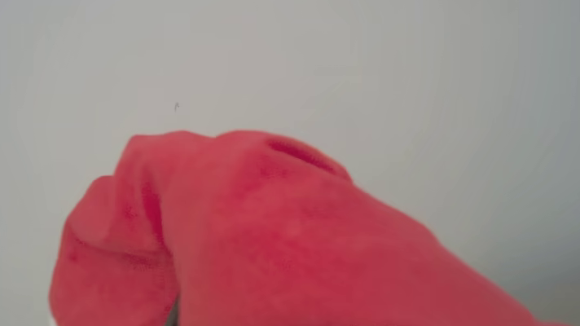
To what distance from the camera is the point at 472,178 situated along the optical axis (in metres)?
0.570

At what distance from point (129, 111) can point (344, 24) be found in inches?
9.92

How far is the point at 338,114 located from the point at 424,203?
0.193 meters

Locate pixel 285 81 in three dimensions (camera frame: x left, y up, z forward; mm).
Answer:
(7, 91, 459)

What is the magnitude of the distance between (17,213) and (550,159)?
0.714 m

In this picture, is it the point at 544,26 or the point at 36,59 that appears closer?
the point at 36,59

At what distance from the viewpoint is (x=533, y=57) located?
496 mm

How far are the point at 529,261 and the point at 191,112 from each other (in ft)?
1.912

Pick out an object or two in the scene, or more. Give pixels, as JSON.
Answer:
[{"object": "garment", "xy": [290, 245]}]

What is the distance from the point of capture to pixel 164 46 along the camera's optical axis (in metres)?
0.419

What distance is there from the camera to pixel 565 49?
1.629ft

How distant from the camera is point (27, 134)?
43.6cm

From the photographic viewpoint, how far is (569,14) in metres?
0.477

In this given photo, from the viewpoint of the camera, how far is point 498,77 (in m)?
0.500

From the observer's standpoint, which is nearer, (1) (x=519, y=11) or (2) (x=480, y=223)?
(1) (x=519, y=11)

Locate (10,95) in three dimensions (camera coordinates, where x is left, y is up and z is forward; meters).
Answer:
(0.307, 0.076, 0.412)

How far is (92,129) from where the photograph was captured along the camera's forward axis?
1.464 ft
